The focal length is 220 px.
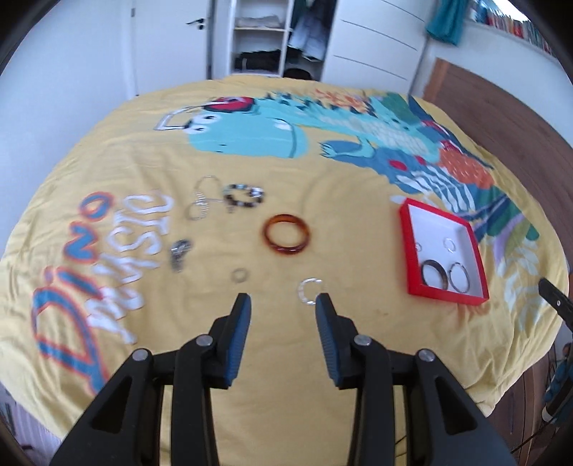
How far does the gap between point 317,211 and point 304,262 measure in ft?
0.366

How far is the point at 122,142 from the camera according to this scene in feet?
1.565

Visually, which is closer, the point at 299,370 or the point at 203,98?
the point at 299,370

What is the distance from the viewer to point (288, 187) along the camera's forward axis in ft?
1.378

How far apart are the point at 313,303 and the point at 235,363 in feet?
0.745

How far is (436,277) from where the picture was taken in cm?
34.0

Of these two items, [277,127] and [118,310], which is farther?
[277,127]

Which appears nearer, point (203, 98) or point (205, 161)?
point (205, 161)

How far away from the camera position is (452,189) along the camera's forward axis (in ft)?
1.720

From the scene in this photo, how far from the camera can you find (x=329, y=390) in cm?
22.0

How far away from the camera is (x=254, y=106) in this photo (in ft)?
2.157

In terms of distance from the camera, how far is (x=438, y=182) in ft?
1.756

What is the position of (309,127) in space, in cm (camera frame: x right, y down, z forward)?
(7.9, -35.1, 60.7)

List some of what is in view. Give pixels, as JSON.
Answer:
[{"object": "silver chain", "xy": [202, 204]}, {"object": "silver open ring", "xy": [310, 290]}, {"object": "beaded bracelet", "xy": [245, 195]}, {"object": "small ring", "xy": [239, 276]}, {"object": "amber bangle", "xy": [287, 239]}]

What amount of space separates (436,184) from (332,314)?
0.640 meters

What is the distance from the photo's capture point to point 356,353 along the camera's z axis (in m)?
0.071

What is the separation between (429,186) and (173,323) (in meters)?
0.655

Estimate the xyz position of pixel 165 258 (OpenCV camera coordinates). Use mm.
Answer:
(-178, 26, 298)
